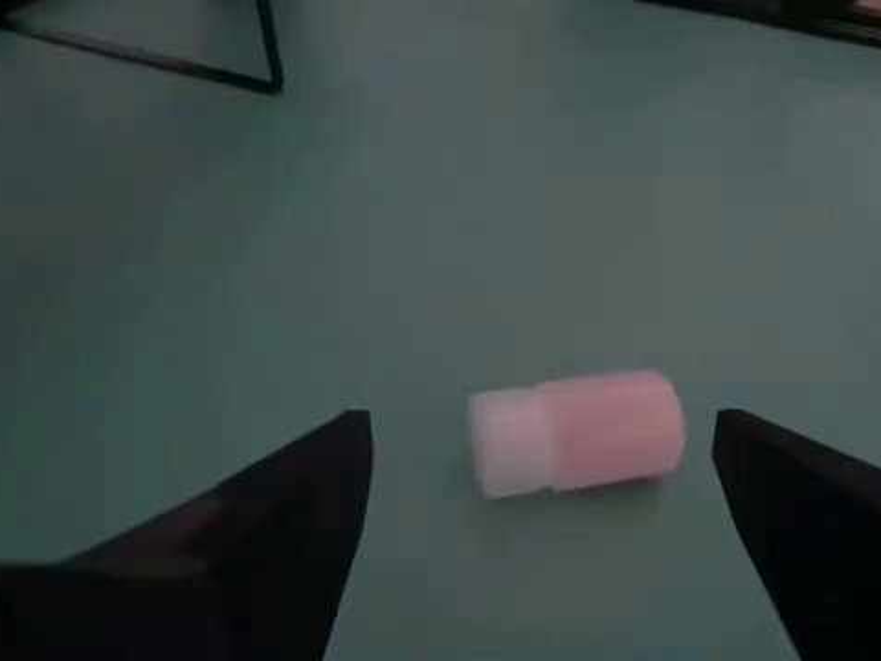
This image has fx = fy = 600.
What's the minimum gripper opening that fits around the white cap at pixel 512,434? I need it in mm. 24 millimetres
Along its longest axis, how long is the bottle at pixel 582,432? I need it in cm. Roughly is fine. 6 centimetres
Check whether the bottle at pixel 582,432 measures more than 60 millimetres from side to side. No
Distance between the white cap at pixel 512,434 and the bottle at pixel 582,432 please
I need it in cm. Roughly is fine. 2 centimetres
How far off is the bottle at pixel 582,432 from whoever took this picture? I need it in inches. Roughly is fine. 7 inches
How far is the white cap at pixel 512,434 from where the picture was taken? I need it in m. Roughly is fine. 0.17 metres
